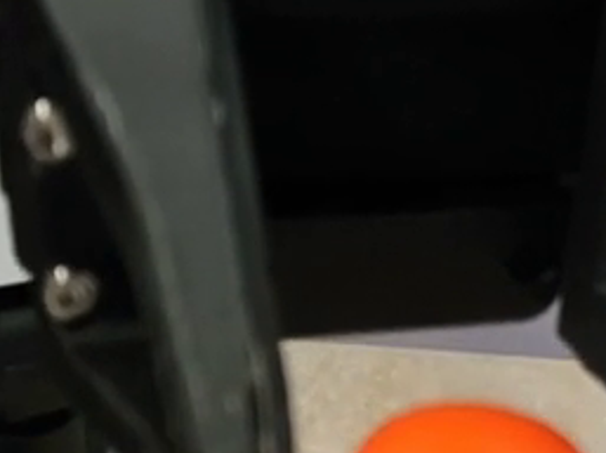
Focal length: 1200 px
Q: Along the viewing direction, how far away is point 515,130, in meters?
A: It's roughly 0.153 m from the lens.
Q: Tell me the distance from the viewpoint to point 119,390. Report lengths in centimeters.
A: That's 12.5 cm.
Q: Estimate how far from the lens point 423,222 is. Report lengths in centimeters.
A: I'd estimate 15.2 cm.
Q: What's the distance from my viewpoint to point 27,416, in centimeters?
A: I'd say 55.7 cm.
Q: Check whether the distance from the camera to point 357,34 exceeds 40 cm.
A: No.
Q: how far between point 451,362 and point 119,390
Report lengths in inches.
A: I'd say 25.8 in.
